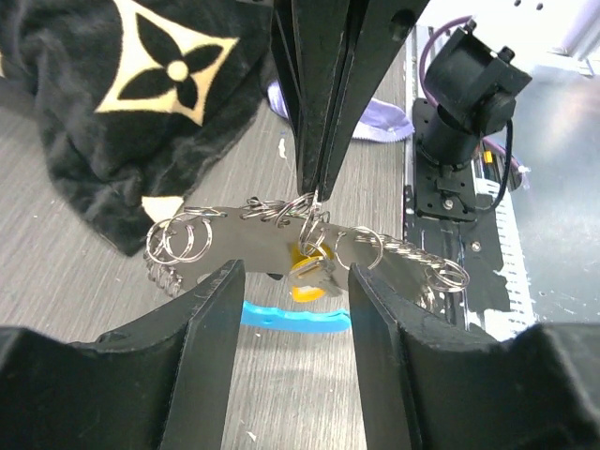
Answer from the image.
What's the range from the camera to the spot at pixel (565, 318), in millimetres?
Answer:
approx. 357 mm
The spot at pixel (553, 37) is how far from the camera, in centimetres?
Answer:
approx. 31.3 cm
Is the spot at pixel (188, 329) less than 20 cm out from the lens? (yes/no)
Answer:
yes
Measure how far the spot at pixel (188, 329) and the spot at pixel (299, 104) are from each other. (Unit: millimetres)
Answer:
approx. 119 mm
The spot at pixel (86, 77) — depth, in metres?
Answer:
approx. 0.334 m
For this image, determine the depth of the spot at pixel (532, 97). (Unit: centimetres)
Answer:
approx. 54.9 cm
